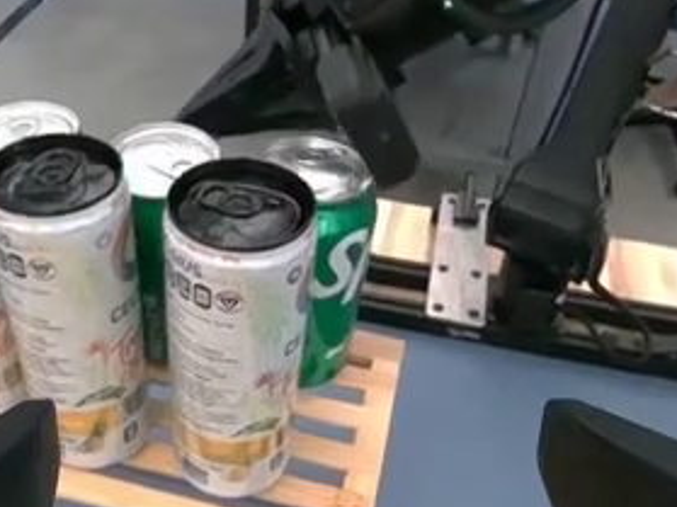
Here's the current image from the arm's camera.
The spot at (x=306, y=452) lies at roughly 394 mm from the camera.
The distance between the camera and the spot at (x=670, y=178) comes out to 2345 mm.
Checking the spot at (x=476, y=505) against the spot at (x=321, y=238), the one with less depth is the spot at (x=321, y=238).
